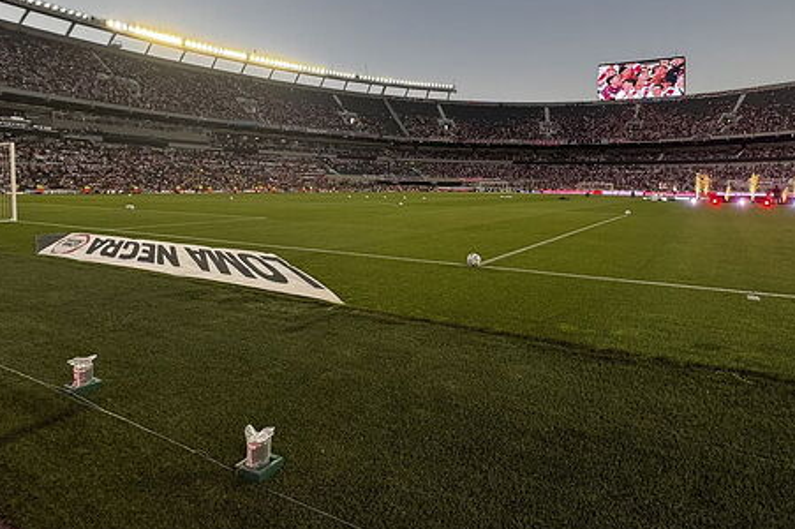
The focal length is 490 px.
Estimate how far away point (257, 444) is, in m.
2.453
